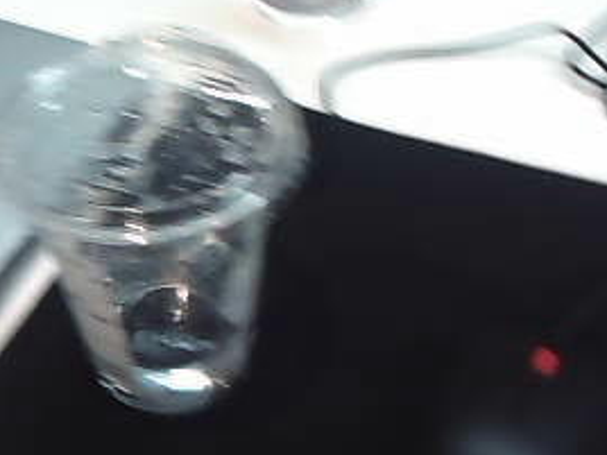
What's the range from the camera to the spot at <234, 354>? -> Roughly 36.6 cm
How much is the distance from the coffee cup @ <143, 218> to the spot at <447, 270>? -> Roughly 16.8 cm
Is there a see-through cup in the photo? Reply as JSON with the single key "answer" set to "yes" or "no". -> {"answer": "yes"}
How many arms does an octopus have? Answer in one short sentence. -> An octopus has eight arms.
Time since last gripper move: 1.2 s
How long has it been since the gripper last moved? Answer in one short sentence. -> It has been 1.2 s since the gripper last moved.
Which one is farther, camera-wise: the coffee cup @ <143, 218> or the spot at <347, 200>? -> The spot at <347, 200>
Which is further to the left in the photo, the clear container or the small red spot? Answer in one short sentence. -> The clear container is to the left of the red spot.
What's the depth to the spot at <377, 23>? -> Roughly 55.3 cm
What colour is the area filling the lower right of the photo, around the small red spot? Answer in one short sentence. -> The area around the red spot is black.
